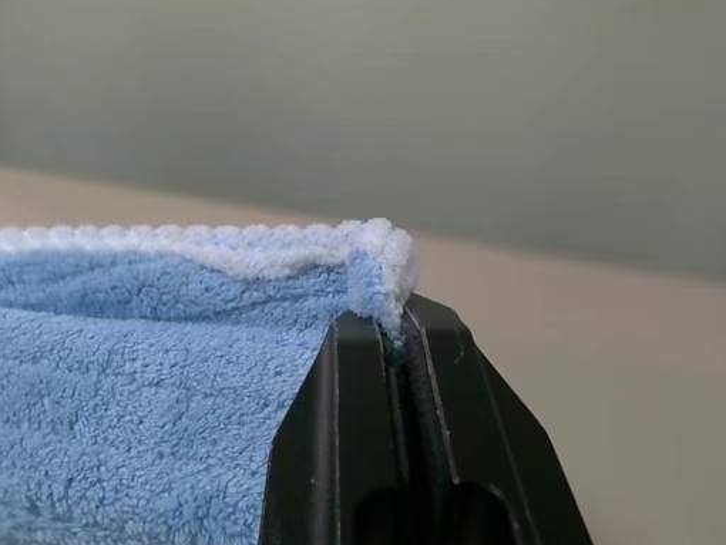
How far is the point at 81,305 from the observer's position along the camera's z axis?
11.7cm

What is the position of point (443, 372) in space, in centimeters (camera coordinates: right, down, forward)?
(1.0, 1.3, 7.1)

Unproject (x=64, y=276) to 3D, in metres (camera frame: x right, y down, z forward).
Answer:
(-0.065, 0.001, 0.119)

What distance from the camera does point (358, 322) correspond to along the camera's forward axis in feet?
0.280

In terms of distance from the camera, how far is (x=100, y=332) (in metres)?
0.108

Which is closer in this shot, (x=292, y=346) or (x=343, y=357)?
(x=343, y=357)

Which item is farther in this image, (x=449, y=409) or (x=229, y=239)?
(x=229, y=239)

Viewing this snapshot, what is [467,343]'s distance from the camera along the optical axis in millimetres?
77

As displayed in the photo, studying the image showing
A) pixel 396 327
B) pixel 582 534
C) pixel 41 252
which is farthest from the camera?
pixel 41 252

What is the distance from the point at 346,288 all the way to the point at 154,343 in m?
0.040

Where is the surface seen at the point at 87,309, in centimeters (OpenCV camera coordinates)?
(-5.9, 0.8, 11.6)

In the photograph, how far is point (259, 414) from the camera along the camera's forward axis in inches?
3.79

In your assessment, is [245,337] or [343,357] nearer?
[343,357]

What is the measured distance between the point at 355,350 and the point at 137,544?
0.174 ft

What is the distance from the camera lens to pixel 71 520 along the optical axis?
0.092 metres

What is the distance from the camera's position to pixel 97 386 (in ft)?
0.329

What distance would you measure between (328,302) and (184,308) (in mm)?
31

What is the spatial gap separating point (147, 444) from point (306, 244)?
0.148ft

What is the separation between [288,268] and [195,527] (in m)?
0.046

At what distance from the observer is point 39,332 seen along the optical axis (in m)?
0.108

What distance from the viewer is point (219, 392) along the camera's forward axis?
99 mm

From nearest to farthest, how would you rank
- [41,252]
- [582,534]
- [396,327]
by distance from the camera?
[582,534]
[396,327]
[41,252]
